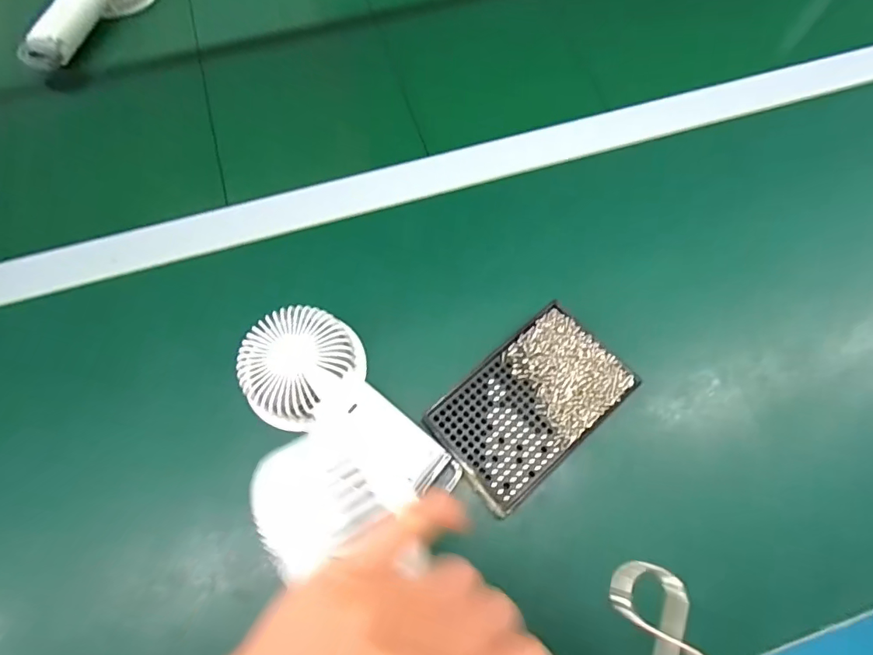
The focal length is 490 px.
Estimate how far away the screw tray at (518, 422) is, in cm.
35.5
